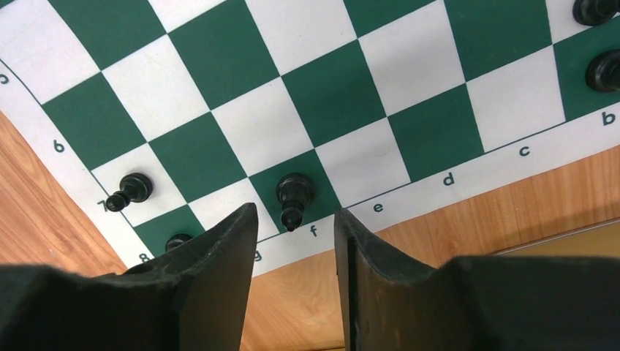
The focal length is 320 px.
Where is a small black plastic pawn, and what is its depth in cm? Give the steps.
Pixel: (603, 69)
Edges: (602, 53), (602, 91)
Size in pixels = 91 - 53 = 38 px
Physical size ≈ 1.6 cm
Distance = focal length * physical size / size in pixels = 320 * 1.6 / 38 = 13.5 cm
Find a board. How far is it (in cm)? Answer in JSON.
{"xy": [418, 100], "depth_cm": 14.2}
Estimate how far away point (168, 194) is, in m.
0.165
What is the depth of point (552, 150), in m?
0.149
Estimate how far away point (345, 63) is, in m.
0.137
